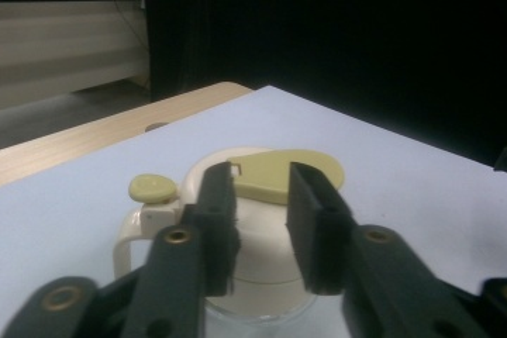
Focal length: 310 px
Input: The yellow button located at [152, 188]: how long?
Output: 0.021 meters
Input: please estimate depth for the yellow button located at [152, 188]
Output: 0.140 meters
